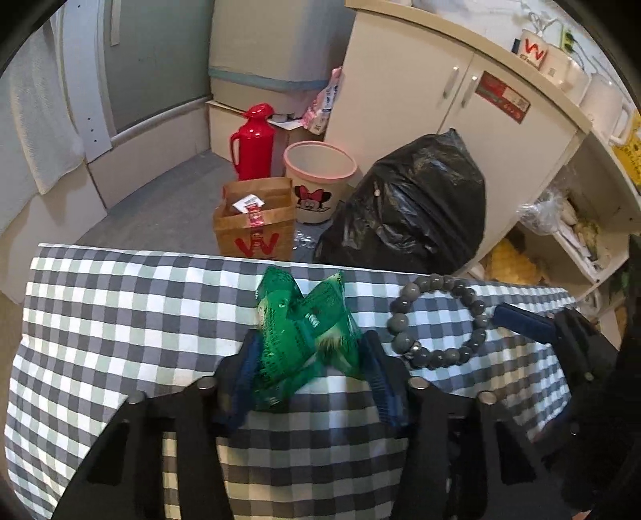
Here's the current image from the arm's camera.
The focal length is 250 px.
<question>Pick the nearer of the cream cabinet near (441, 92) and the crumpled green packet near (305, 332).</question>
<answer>crumpled green packet</answer>
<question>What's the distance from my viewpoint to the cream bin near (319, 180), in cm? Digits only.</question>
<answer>68</answer>
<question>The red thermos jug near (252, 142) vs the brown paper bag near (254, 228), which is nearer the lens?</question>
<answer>brown paper bag</answer>
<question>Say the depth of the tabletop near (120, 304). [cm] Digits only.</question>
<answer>11</answer>
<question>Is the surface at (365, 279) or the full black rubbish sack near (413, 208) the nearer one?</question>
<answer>surface at (365, 279)</answer>
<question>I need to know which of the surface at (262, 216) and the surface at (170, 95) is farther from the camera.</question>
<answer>surface at (170, 95)</answer>
